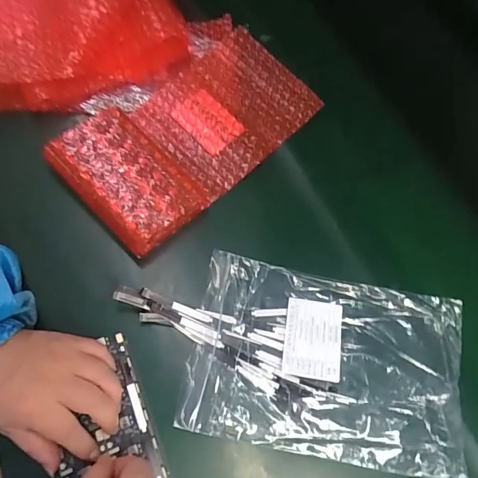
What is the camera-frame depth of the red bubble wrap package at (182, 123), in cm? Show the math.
Opposite edges: (87, 206), (265, 49)
Actual size across the view ~ 25.7 cm
Size in the image = sqrt((265 - 87)**2 + (206 - 49)**2) = 237 px
Focal length ~ 410 px
Depth = focal length * actual size / size in the image = 410 * 25.7 / 237 = 44.5 cm
